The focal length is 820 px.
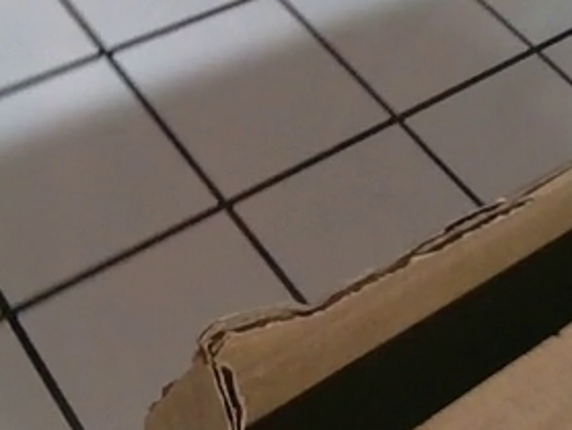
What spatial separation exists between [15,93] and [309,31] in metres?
0.15

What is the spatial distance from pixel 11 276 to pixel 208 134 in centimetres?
10.9

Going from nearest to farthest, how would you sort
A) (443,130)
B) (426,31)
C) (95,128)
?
(95,128) → (443,130) → (426,31)

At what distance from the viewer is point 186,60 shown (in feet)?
1.27

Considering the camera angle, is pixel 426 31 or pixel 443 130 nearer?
pixel 443 130

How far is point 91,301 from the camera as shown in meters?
0.31

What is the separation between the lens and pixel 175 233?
331 mm

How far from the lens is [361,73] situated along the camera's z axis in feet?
1.32

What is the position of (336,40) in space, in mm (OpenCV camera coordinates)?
(25, -88, 414)

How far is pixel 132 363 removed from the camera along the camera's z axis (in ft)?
0.97

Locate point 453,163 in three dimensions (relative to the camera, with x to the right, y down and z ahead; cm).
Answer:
(7.6, -2.4, 38.1)

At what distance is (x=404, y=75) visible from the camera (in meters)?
0.41

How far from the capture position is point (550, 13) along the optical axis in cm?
45.6

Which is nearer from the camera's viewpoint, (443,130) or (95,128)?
(95,128)

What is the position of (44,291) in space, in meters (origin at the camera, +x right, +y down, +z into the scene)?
(-0.093, 0.029, 0.306)

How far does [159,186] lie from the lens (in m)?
0.34

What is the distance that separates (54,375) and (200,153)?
118mm

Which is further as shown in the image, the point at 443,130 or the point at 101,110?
the point at 443,130

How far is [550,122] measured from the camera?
40.8 cm

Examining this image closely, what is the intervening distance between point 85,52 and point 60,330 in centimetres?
14.4

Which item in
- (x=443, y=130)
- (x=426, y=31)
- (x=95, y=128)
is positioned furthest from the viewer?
(x=426, y=31)

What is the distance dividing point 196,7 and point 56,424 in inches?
8.78

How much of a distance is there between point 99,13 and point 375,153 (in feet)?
0.49
